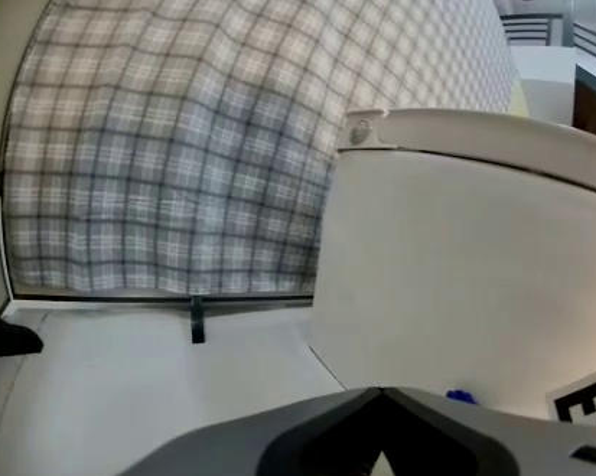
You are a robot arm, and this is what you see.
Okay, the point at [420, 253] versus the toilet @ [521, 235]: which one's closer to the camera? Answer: the toilet @ [521, 235]
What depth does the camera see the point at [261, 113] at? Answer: 471 mm
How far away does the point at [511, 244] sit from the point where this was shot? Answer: 143 mm
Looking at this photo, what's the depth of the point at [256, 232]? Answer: 536 mm
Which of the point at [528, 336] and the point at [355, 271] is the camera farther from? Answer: the point at [355, 271]
